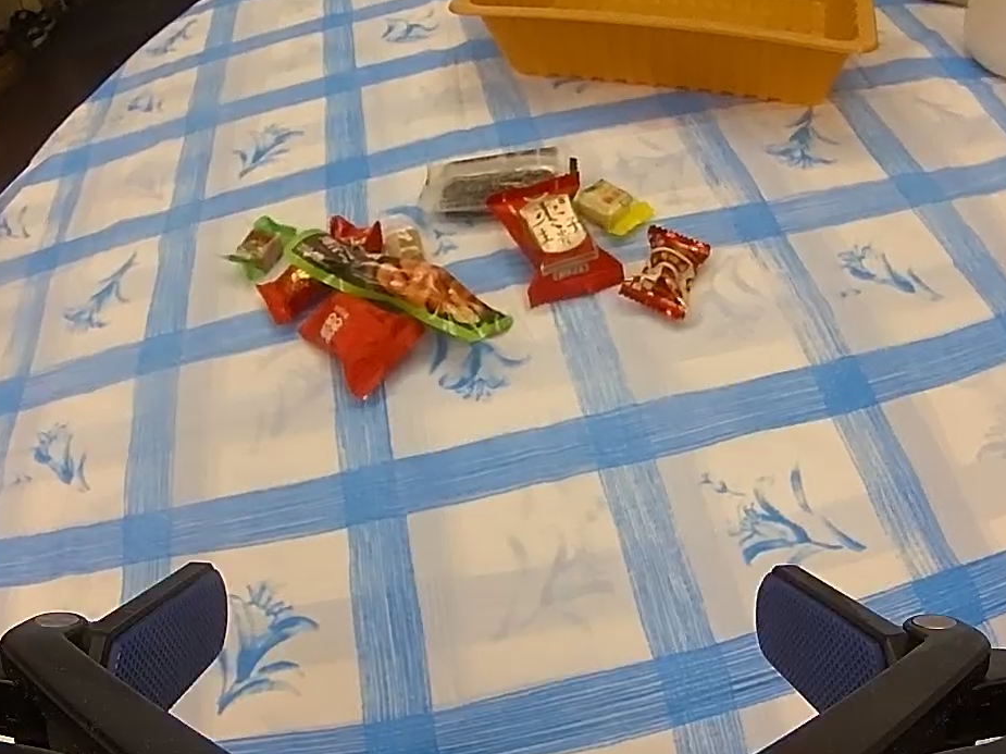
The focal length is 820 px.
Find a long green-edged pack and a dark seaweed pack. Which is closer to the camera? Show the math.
Long green-edged pack: pixel (402, 280), depth ≈ 38.9 cm
Dark seaweed pack: pixel (489, 180), depth ≈ 44.6 cm
Comparison: 38.9 < 44.6
Closer: long green-edged pack
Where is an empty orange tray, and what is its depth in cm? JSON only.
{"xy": [810, 71], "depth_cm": 45.5}
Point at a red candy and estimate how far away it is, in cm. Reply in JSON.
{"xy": [666, 272], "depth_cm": 39.2}
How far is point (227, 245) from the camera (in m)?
0.479
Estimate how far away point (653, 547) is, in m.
0.323
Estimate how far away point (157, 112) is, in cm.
60.3
